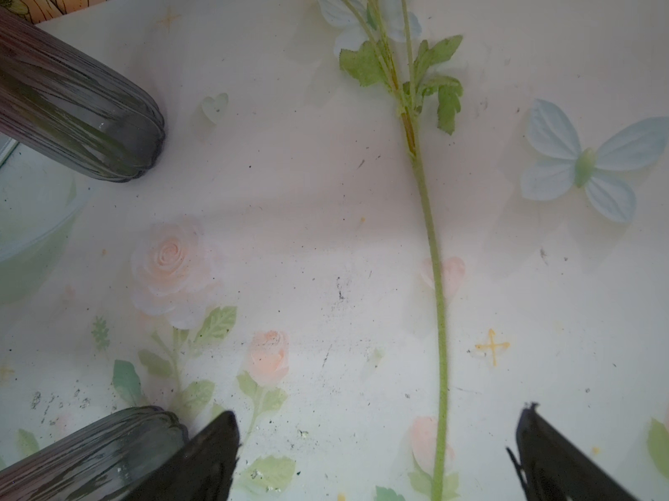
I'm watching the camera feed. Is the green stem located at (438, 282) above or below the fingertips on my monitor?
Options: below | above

above

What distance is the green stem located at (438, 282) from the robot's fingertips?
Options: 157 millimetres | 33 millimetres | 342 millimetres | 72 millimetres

157 millimetres

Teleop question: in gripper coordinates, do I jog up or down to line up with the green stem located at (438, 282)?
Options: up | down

down

